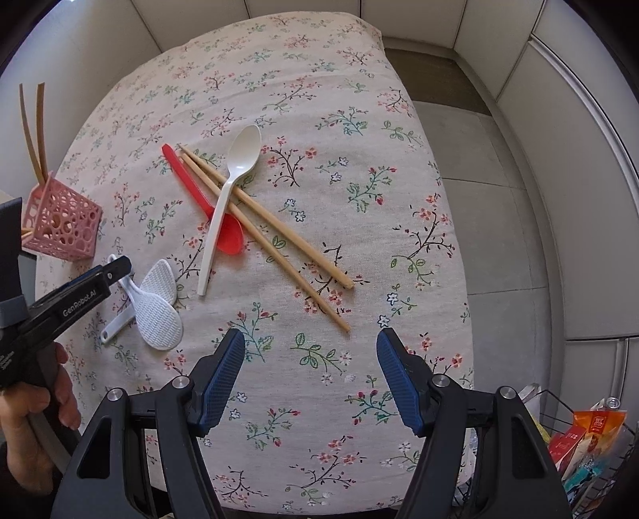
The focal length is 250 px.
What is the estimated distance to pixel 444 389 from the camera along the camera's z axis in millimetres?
68

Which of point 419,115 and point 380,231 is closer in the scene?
point 380,231

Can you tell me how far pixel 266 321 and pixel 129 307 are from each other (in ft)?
0.48

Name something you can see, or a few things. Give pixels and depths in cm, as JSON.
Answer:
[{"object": "paddles", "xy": [158, 319], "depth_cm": 18.8}]

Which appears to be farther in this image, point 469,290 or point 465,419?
point 469,290

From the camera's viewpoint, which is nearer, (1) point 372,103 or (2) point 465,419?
(2) point 465,419

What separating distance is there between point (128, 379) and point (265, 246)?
199mm

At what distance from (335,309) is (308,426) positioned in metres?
0.10

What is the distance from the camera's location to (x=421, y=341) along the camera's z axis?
168 mm

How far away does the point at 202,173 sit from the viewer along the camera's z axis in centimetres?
20.7

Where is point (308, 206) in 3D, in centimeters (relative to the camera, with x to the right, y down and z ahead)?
(-0.3, -5.2, 19.6)

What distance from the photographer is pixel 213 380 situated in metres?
0.08

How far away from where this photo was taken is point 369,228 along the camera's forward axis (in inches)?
7.41

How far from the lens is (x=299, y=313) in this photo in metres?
0.18

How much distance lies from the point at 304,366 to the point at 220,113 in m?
0.29

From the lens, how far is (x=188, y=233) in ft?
0.66

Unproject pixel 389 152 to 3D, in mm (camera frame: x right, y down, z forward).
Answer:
(71, -107, 199)

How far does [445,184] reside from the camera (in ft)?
1.73
